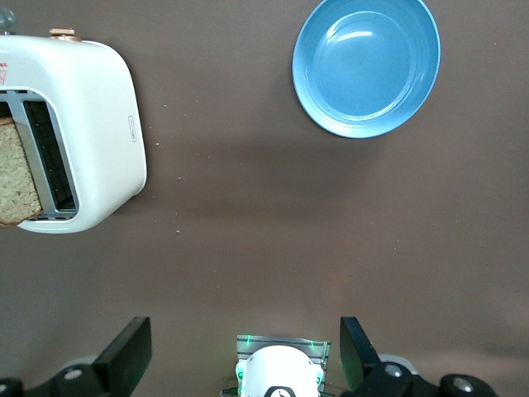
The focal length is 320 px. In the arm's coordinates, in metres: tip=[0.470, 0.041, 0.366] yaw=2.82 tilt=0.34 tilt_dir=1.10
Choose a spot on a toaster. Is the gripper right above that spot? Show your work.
Toaster: pixel (75, 133)
Spot straight below the gripper: (271, 142)
Error right in the picture ≈ -0.208 m
Error up in the picture ≈ 0.053 m
Picture right, in the arm's axes = (cos(yaw), sin(yaw)) = (cos(2.82), sin(2.82)) = (-0.949, 0.316)
Picture up, in the arm's axes = (-sin(yaw), cos(yaw)) = (-0.316, -0.949)
Move = error right · picture right + error up · picture up = -0.208 · (-0.949, 0.316) + 0.053 · (-0.316, -0.949) = (0.181, -0.116) m
Target = tip + move = (0.470, 0.041) + (0.181, -0.116) = (0.651, -0.075) m
Length of the move = √(0.181² + (-0.116)²) = 0.215 m
Lined up (within 0.02 m)? 0.215 ≥ 0.02, so no
